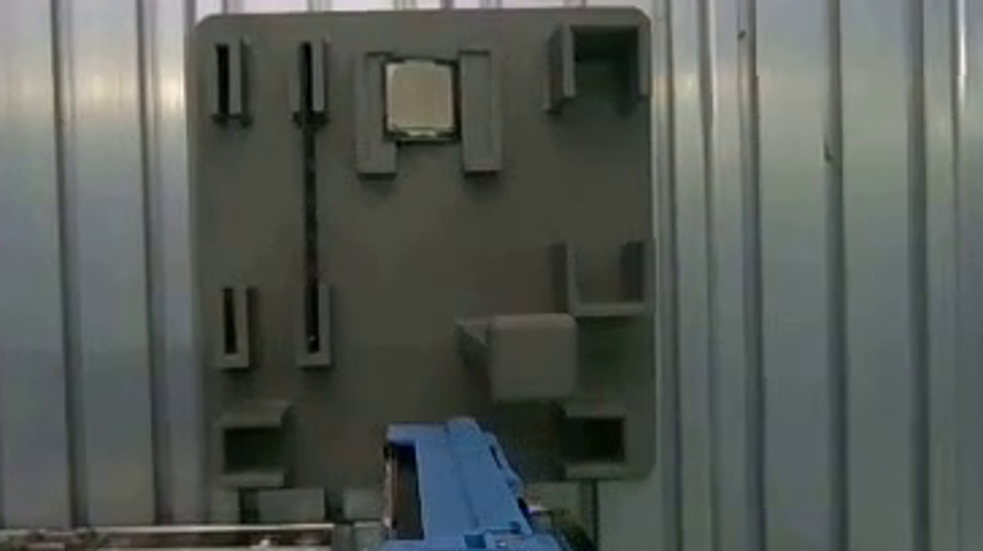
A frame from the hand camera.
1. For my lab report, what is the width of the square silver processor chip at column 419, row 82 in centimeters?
3.2 centimetres
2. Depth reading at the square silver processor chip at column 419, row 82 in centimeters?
47.9 centimetres
